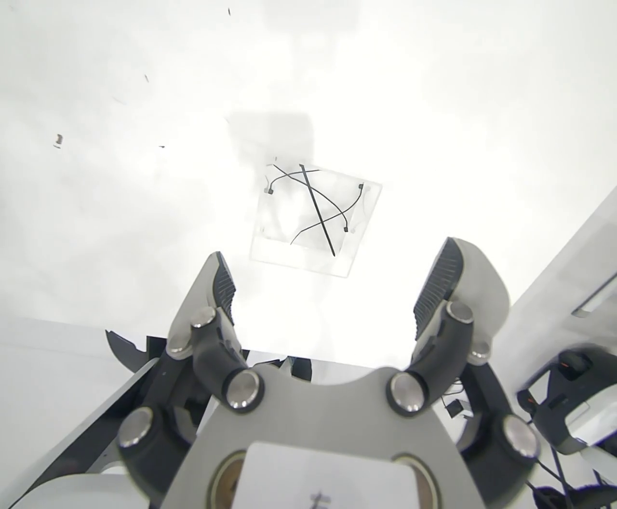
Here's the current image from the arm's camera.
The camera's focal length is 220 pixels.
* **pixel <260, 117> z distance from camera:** 0.178 m
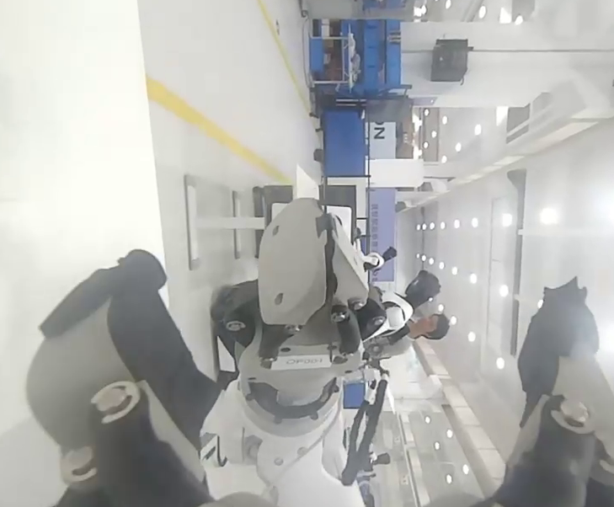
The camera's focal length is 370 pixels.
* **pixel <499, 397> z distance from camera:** 5.907 m
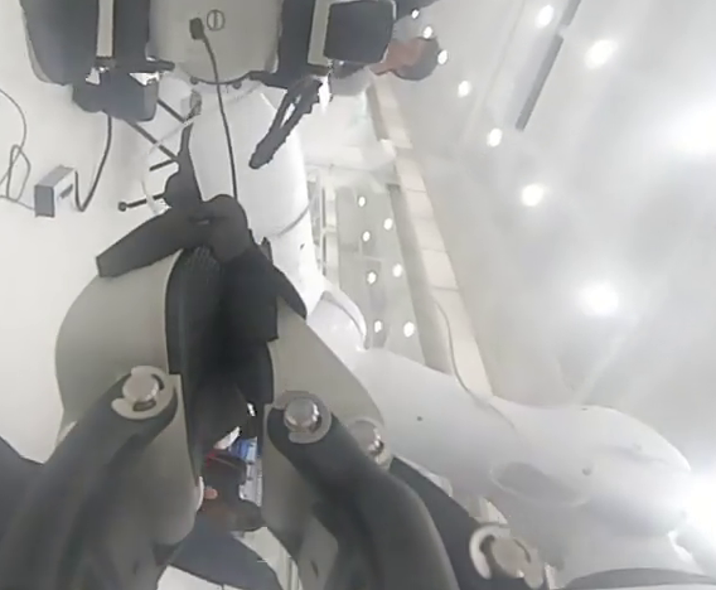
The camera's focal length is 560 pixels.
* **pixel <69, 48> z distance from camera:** 0.187 m
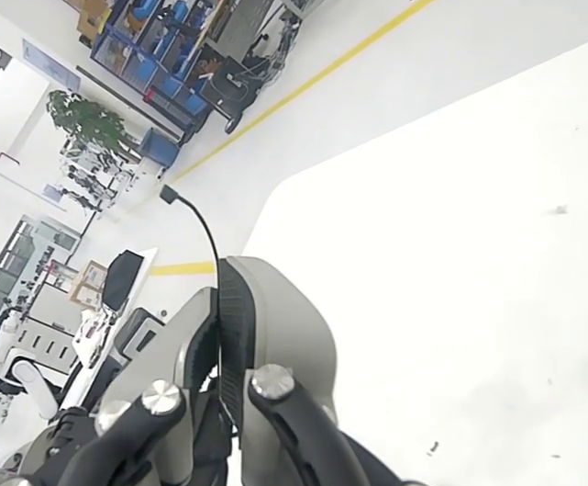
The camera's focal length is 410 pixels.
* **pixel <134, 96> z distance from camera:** 4.538 m
